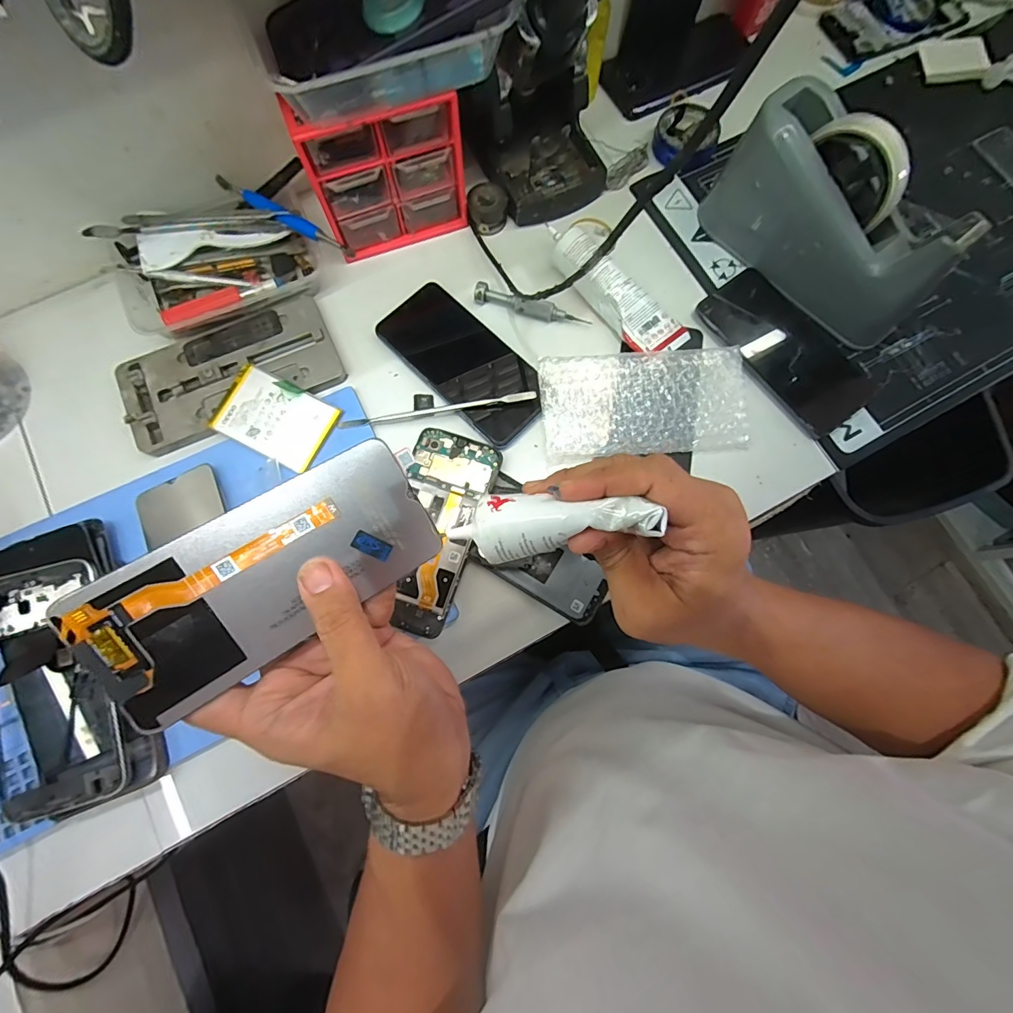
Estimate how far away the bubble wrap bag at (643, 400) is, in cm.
38.9
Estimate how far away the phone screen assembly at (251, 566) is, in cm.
21.8
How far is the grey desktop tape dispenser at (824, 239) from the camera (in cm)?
37.8
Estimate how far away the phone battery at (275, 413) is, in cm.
38.0
